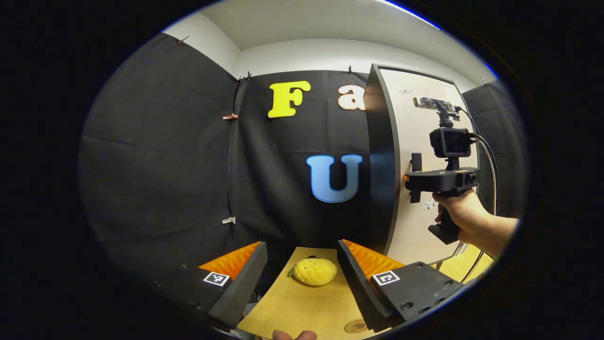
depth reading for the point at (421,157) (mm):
294
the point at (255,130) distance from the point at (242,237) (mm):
821
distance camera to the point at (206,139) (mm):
684
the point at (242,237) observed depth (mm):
892
